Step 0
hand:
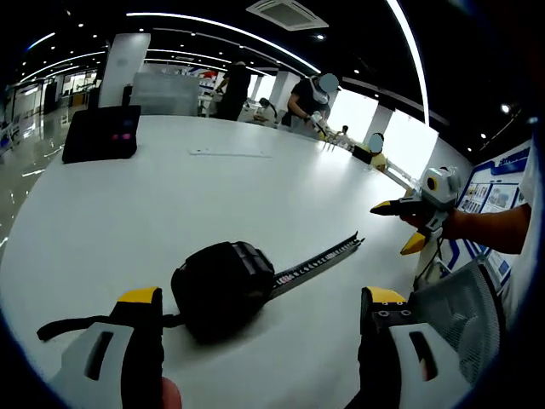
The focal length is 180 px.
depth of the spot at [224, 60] Somewhere near 463 cm.
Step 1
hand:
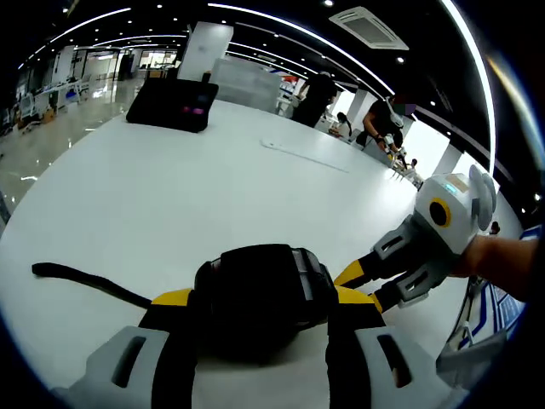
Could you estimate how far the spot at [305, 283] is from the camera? Estimated at 8 cm.
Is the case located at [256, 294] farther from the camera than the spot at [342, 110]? No
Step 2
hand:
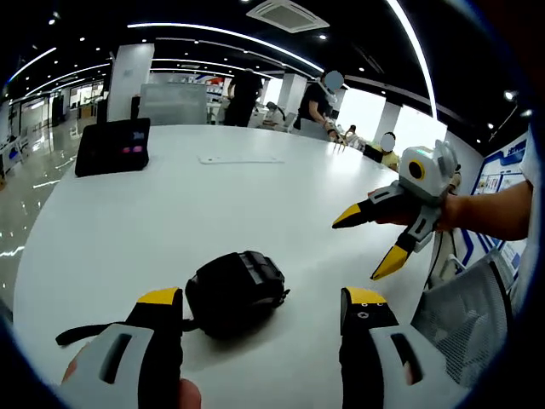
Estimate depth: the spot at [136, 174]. I'd estimate 35 cm.
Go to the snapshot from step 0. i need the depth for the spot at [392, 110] Looks like 378 cm.
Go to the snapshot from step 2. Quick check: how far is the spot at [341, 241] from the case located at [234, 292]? Approximately 27 cm.
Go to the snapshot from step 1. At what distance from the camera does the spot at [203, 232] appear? Roughly 19 cm.
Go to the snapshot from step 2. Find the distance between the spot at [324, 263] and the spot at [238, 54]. It's about 633 cm.
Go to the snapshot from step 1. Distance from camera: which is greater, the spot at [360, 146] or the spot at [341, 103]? Farther: the spot at [341, 103]
